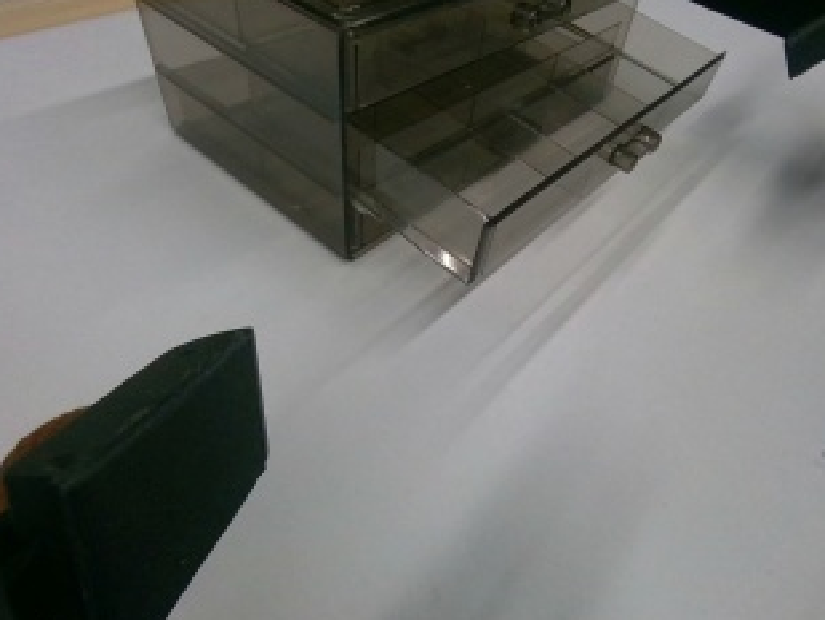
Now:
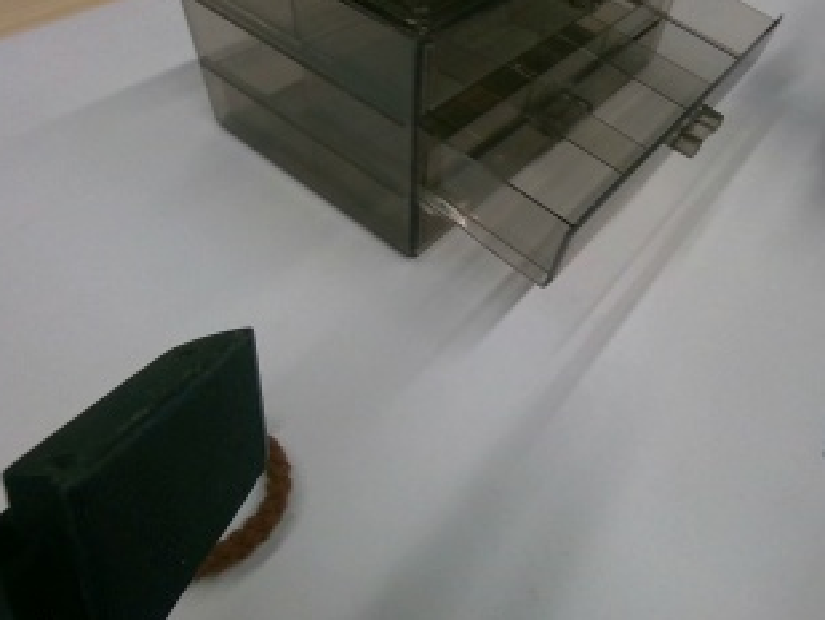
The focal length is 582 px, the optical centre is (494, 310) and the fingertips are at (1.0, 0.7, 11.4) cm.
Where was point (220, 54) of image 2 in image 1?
[178, 64]
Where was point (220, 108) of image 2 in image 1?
[175, 115]
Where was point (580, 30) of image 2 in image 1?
[526, 56]
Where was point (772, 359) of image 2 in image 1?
[708, 373]
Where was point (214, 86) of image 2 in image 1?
[170, 94]
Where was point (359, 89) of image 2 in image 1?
[295, 88]
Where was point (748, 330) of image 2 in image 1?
[685, 344]
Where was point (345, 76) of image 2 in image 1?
[284, 76]
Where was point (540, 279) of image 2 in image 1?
[465, 277]
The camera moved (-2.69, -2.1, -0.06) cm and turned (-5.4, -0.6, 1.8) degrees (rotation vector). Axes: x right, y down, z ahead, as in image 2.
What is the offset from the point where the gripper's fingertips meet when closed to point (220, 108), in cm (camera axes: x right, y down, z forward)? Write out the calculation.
Match in image 1: (175, 115)
Lens distortion: small
With the camera's turn undone = (175, 115) rotated by (5.4, 0.6, -1.8) degrees = (164, 64)
Parallax in x = 164 − 220 = -56 px
Pixels from centre = 164 − 494 = -330 px
Depth = (focal length × move right − pixels from centre × move ahead) / parallax = (582 × (-2.69) − (-330) × (-0.06)) / (-56) = (-1565.58 − 19.8) / (-56) = -1585.38 / (-56) = 28.3 cm
Right of the camera ≈ -13.5 cm
Down from the camera ≈ -10.0 cm
From the fingertips = (right, down, depth) − fingertips = (-13.5, -10.0, 28.3) − (1.0, 0.7, 11.4) = (-14.5, -10.7, 16.9) cm
Between the fingers? no
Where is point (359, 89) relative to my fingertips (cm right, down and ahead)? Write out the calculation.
Match in image 1: (295, 88)
Lens distortion: small
With the camera's turn undone = (295, 88) rotated by (5.4, 0.6, -1.8) degrees = (286, 30)
Parallax in x = 286 − 359 = -73 px
Pixels from centre = 286 − 494 = -208 px
Depth = (focal length × move right − pixels from centre × move ahead) / parallax = (582 × (-2.69) − (-208) × (-0.06)) / (-73) = (-1565.58 − 12.48) / (-73) = -1578.06 / (-73) = 21.6 cm
Right of the camera = (x − centre x) × depth / focal length = (359 − 494) × 21.6 / 582 = -5.0 cm
Down from the camera = (y − centre y) × depth / focal length = (89 − 310) × 21.6 / 582 = -8.2 cm
From the fingertips = (right, down, depth) − fingertips = (-5.0, -8.2, 21.6) − (1.0, 0.7, 11.4) = (-6.0, -8.9, 10.2) cm
Between the fingers? no
